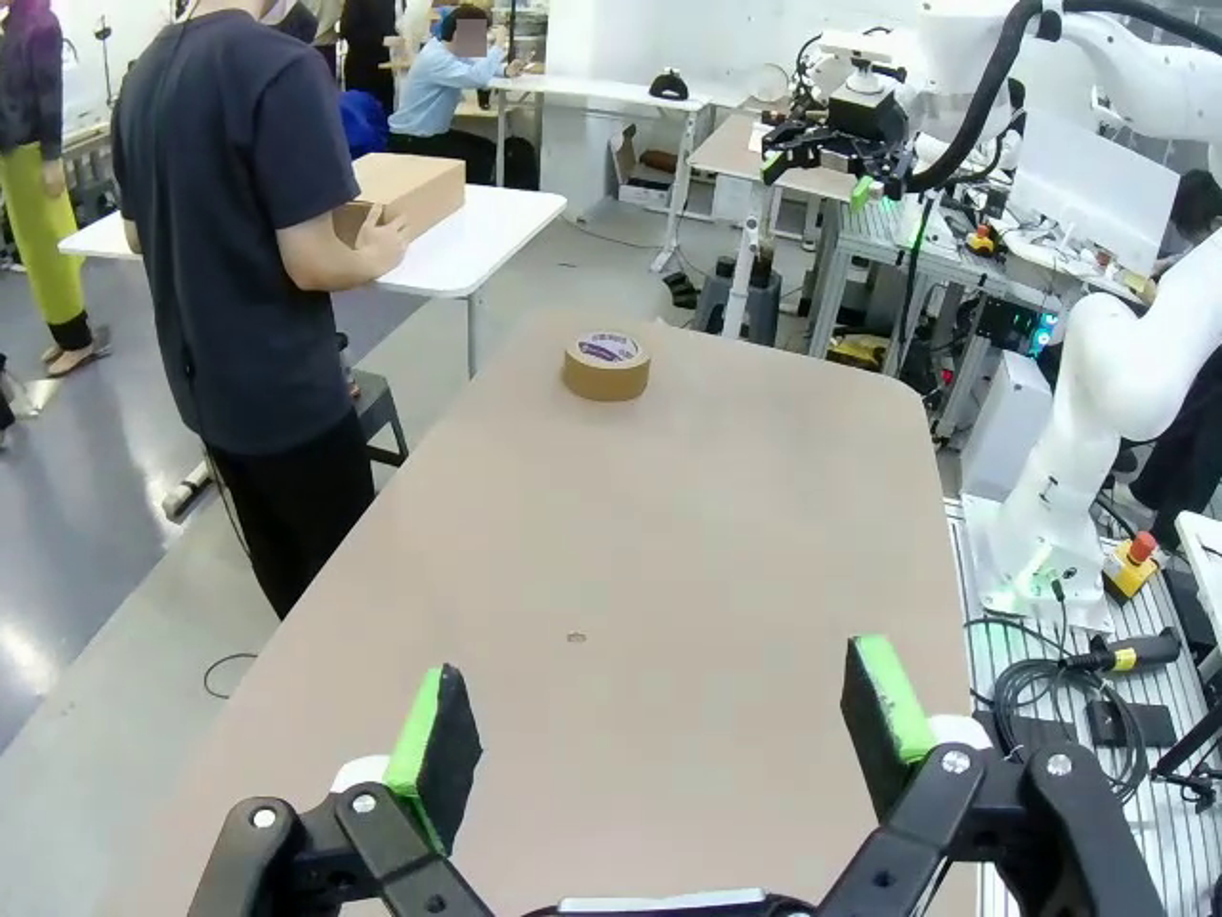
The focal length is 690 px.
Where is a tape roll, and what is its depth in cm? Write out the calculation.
Location: (604, 362)
Opposite edges: (564, 365), (650, 365)
Size in pixels = 650 − 564 = 86 px
Physical size ≈ 10.6 cm
Depth = focal length × physical size / size in pixels = 690 × 10.6 / 86 = 85.0 cm
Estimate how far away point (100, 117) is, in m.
3.106
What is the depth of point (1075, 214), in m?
1.841
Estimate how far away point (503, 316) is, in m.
2.899
